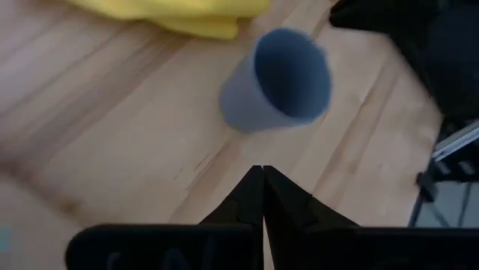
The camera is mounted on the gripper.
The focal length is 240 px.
Q: What horizontal direction, left or right, takes the yellow cloth at (x=203, y=18) to the blue-grey mug in this picture?
A: Right
Q: Is the blue-grey mug narrower than a width of 90 mm? Reply YES or NO.
A: NO
Q: Which vertical direction in the image is the blue-grey mug from the yellow cloth at (x=203, y=18)? Answer up or down.
A: Down
